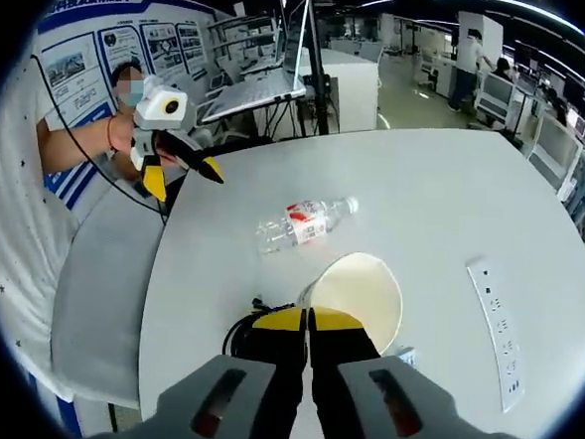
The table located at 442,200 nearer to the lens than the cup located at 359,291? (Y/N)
N.
